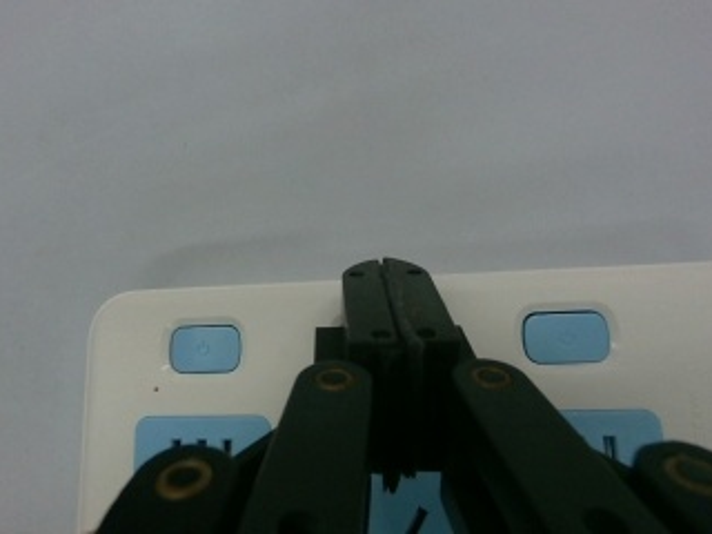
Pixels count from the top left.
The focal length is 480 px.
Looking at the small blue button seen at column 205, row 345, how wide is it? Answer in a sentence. The width of the small blue button seen at column 205, row 345 is 11mm.
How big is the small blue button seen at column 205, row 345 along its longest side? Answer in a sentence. Based on the photo, the length of the small blue button seen at column 205, row 345 is estimated at 17mm.
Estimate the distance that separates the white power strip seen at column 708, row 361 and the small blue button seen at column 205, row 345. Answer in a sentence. The distance from the white power strip seen at column 708, row 361 to the small blue button seen at column 205, row 345 is 112mm.
